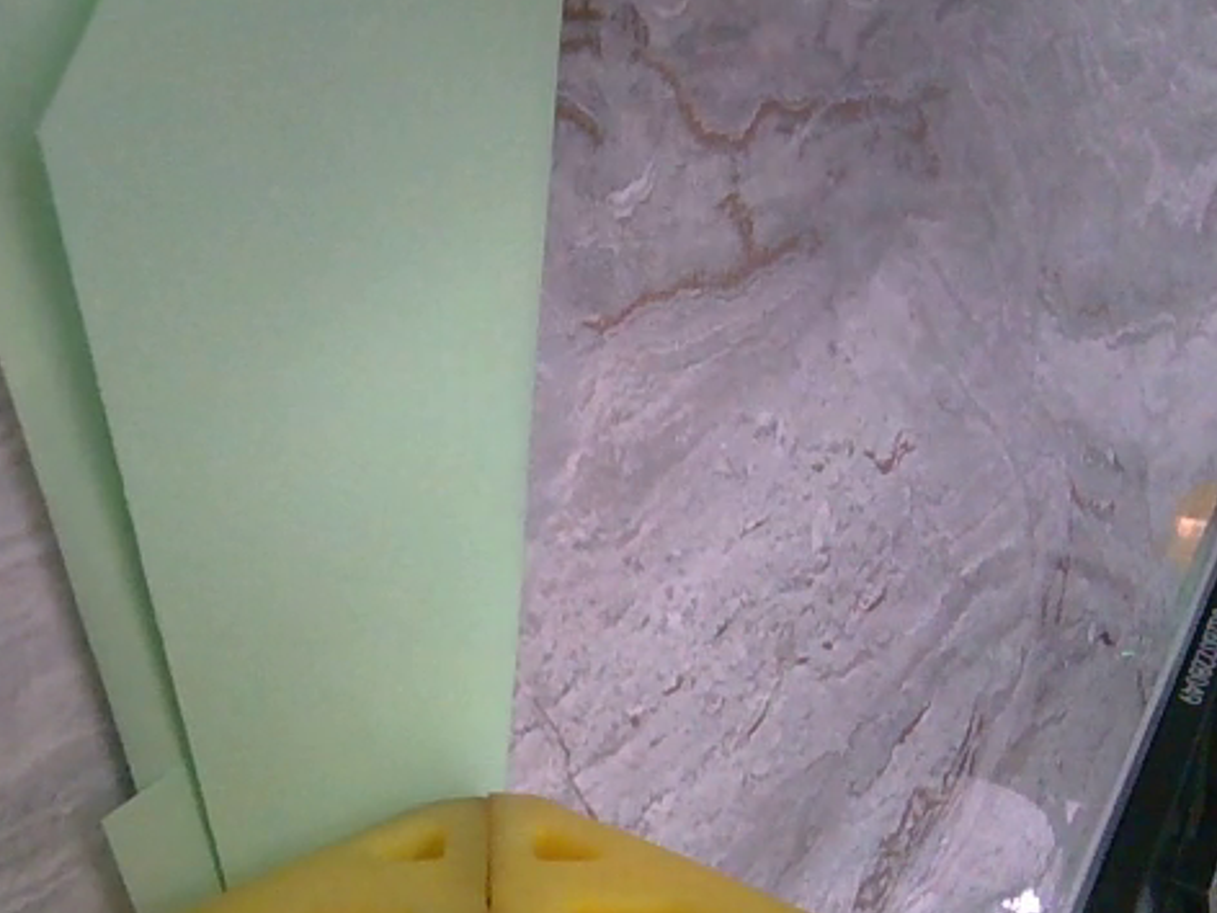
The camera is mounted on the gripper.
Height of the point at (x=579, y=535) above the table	0.0 cm
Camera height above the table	6.8 cm
